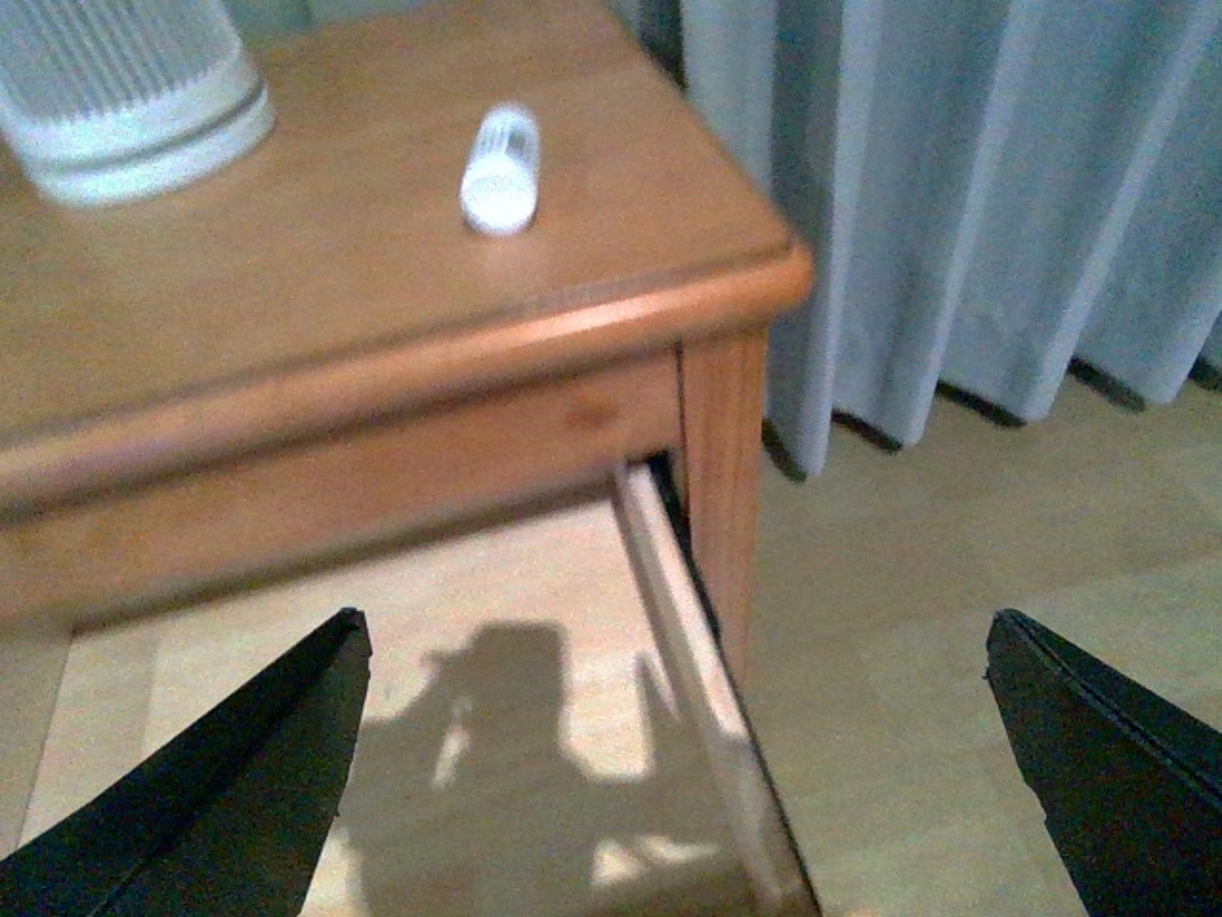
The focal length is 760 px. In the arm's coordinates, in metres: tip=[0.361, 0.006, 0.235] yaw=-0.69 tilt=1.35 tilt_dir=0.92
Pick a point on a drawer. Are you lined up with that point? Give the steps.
Drawer: pixel (558, 759)
Where the gripper would land if it went straight down: (707, 839)
Error right in the picture: about -0.076 m
Error up in the picture: about 0.112 m
Picture right, in the arm's axes = (cos(yaw), sin(yaw)) = (cos(-0.69), sin(-0.69)) = (0.771, -0.637)
Picture up, in the arm's axes = (-sin(yaw), cos(yaw)) = (0.637, 0.771)
Move = error right * picture right + error up * picture up = -0.076 * (0.771, -0.637) + 0.112 * (0.637, 0.771) = (0.013, 0.135) m
New position = tip + move = (0.361, 0.006) + (0.013, 0.135) = (0.374, 0.141) m
Distance to move = sqrt(0.013^2 + 0.135^2) = 0.136 m
Lined up (within 0.02 m)? 0.136 >= 0.02, so no
